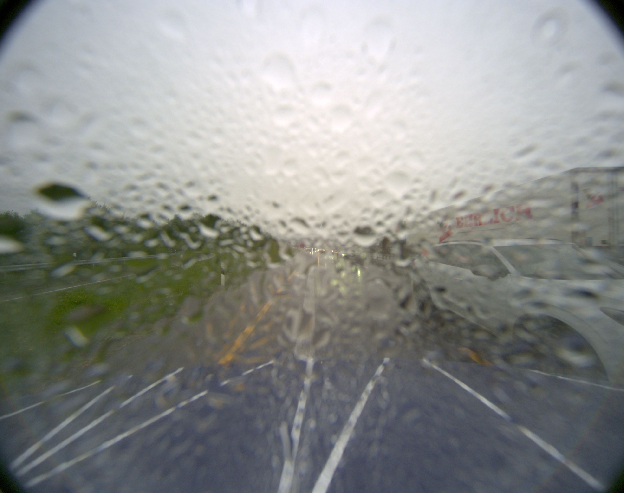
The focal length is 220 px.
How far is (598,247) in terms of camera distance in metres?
6.81

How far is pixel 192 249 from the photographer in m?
68.5

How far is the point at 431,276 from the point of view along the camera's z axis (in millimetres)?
4494

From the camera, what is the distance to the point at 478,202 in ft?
38.4

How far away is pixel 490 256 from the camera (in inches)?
151

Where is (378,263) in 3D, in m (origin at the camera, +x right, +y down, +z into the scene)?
(5.08, 1.16, 17.09)

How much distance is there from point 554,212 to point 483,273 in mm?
6819

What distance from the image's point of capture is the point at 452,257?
12.8 ft

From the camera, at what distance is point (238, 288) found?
946 cm

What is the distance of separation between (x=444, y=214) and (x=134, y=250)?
38.1 metres

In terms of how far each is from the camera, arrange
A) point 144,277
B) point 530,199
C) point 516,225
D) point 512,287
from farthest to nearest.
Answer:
point 144,277 > point 516,225 > point 530,199 > point 512,287

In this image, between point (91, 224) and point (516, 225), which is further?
point (91, 224)

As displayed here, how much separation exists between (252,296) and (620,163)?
11.7 meters

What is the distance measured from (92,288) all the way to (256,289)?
21.9 ft

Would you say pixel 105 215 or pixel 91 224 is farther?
pixel 105 215

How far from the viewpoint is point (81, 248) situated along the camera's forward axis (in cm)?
2115

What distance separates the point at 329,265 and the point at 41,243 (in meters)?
23.4

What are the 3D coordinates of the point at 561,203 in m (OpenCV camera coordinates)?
(8.81, -1.61, 7.79)

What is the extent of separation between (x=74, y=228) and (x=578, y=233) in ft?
112

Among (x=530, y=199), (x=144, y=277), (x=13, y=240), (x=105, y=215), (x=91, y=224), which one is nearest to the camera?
(x=530, y=199)

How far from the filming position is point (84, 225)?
77.0ft

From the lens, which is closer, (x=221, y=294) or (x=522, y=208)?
(x=221, y=294)

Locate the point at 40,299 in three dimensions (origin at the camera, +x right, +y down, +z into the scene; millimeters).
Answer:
(-8586, 1581, 6886)
